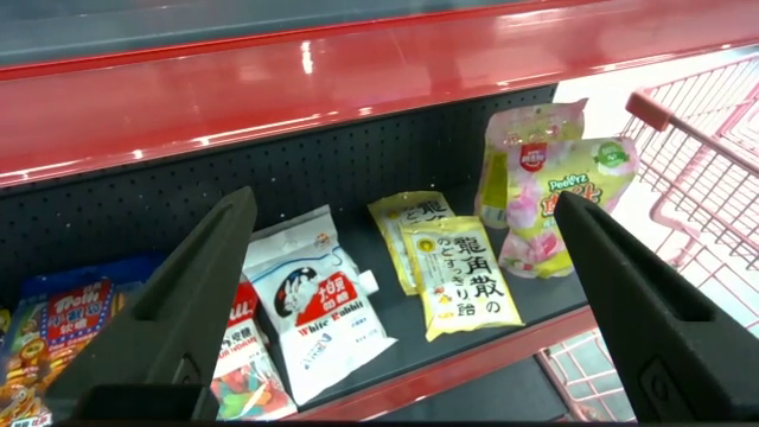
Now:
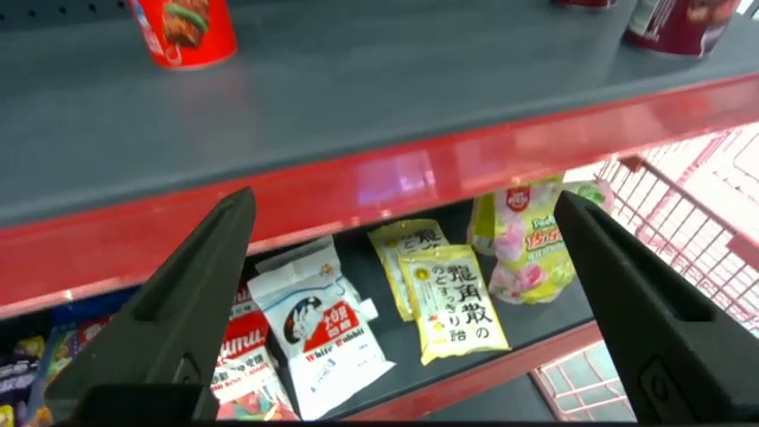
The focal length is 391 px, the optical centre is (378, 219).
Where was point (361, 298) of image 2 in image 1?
[359, 269]
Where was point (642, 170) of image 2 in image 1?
[669, 127]
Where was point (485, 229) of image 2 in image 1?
[495, 196]
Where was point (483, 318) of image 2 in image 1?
[493, 291]
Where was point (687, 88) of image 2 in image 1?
out of view
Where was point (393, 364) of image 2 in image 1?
[394, 341]
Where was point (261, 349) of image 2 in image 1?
[249, 322]
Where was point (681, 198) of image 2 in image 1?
[716, 155]
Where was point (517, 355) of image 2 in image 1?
[531, 331]
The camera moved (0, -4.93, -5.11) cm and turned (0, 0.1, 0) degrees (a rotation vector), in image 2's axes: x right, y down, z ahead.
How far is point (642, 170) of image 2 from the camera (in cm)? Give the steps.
Match in image 1: (669, 127)
Lens distortion: small
Without the rotation = (669, 127) rotated by (0, -0.1, 0) degrees = (668, 127)
Disparity in y = 127 - 170 = -43 px
Pixels from centre = 127 - 219 = -92 px
Depth = (focal length * move down - pixels from centre * move ahead) / disparity = (391 * (-4.93) - (-92) * (-5.11)) / (-43) = (-1927.63 - 470.12) / (-43) = -2397.75 / (-43) = 55.8 cm
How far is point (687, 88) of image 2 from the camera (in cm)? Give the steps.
Match in image 1: out of view, so can't triangulate
Depth: about 27.4 cm
